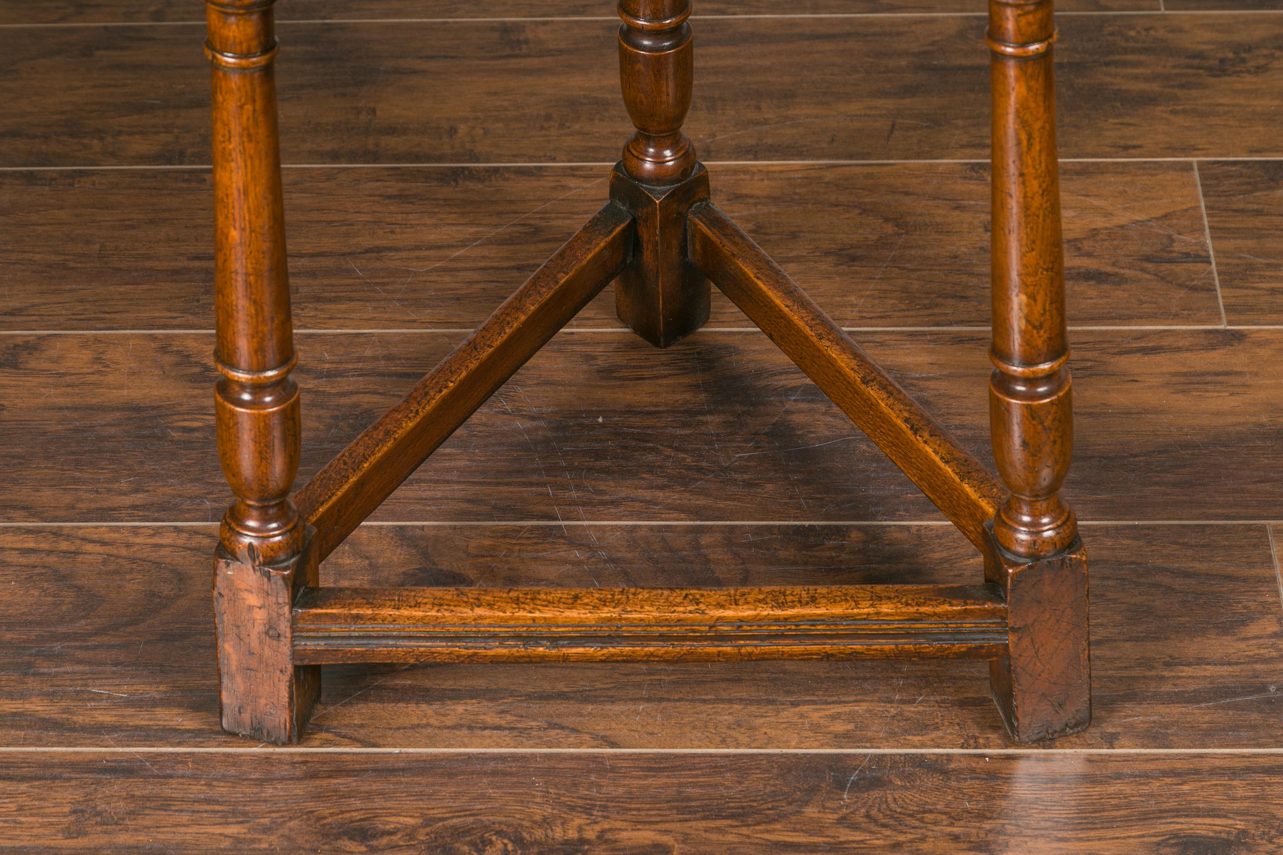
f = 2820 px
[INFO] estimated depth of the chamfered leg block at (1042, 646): 5.1 ft
